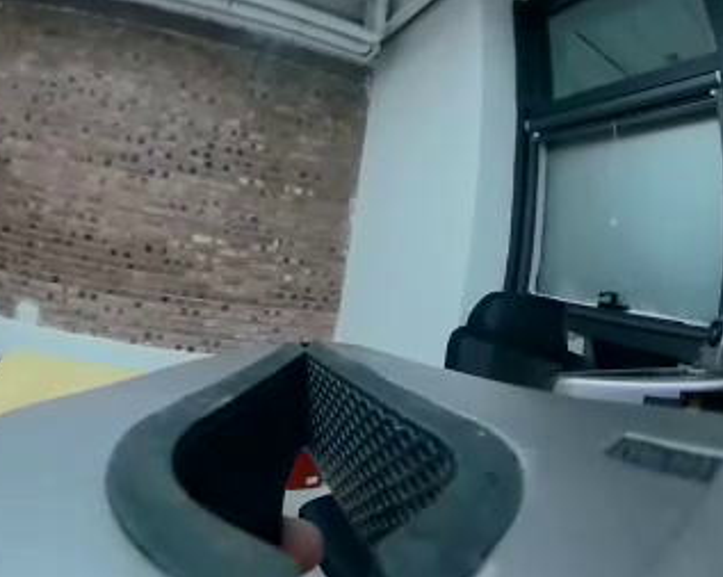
Say the depth of pixel (174,44). Answer in a sentence.
The scene depth at pixel (174,44) is 4.9 ft.

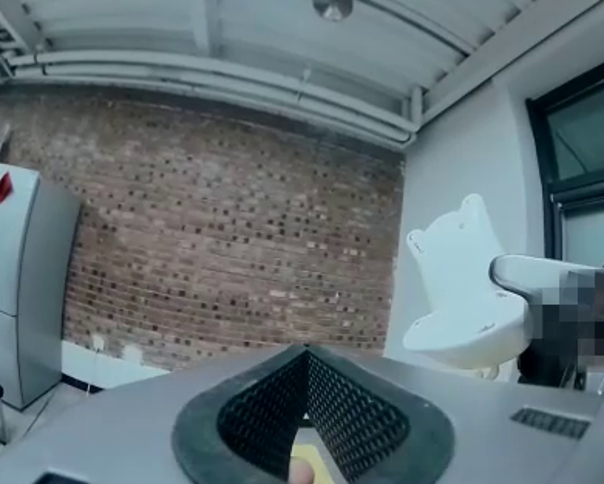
Say the depth of pixel (141,291). Answer in a sentence.
The scene depth at pixel (141,291) is 4.7 ft.

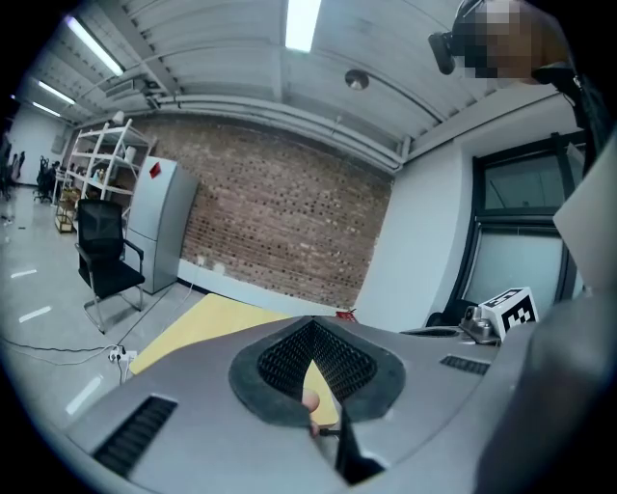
Say the depth of pixel (335,287). Answer in a sentence.
The scene depth at pixel (335,287) is 6.3 ft.

